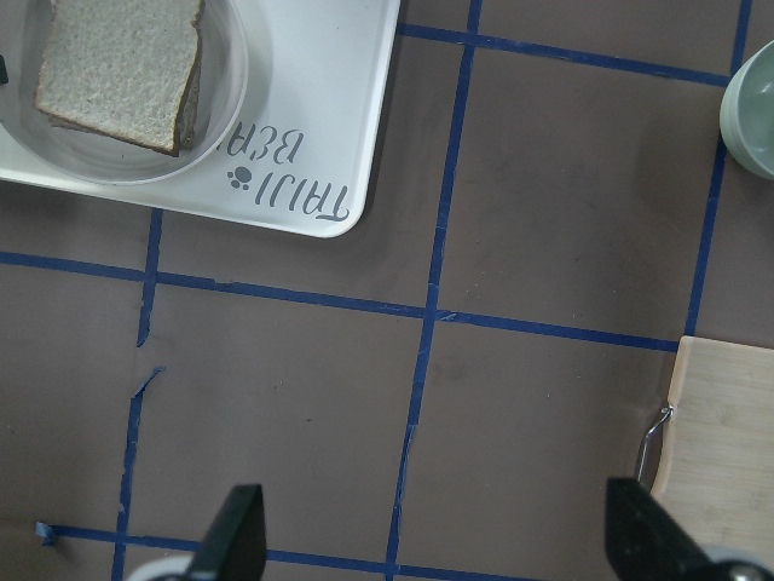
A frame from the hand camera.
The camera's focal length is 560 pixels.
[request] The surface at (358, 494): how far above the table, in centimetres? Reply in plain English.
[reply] It's 0.0cm up.
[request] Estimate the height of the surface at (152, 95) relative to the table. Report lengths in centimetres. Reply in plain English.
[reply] Its height is 3.4cm.
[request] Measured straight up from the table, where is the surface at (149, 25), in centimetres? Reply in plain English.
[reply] It's 3.8cm up.
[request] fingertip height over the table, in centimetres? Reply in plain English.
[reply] I'd estimate 33.5cm.
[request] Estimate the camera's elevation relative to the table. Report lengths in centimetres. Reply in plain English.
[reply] The camera is at 48.9cm.
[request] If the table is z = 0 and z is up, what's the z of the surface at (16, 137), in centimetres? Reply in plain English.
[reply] Its height is 1.9cm.
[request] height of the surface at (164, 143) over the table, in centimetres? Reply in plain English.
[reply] Its height is 3.7cm.
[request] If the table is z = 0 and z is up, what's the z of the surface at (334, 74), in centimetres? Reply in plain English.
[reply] It's 0.0cm up.
